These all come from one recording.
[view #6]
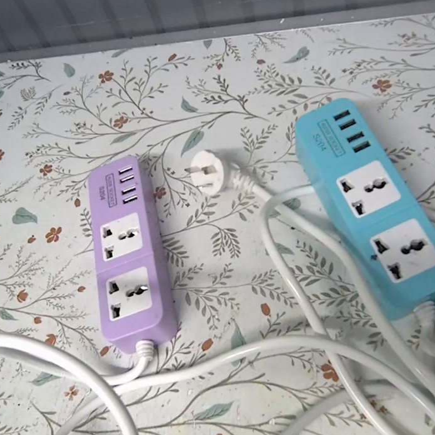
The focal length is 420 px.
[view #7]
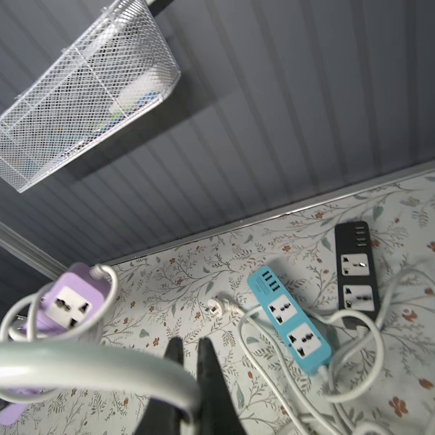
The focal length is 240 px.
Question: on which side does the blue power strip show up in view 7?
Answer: right

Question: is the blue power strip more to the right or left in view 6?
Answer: right

